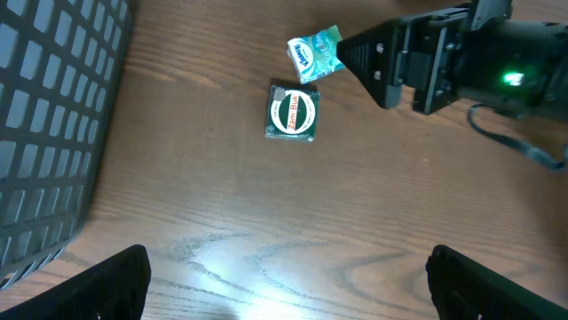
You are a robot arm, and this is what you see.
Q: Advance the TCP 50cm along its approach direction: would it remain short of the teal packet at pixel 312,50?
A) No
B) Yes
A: A)
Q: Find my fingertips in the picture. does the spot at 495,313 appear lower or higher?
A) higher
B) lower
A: B)
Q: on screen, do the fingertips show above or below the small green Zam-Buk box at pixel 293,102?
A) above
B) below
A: B)
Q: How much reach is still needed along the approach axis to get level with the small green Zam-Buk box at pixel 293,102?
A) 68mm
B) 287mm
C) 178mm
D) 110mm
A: B)
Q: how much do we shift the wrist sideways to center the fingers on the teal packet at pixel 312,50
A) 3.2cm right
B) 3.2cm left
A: A)
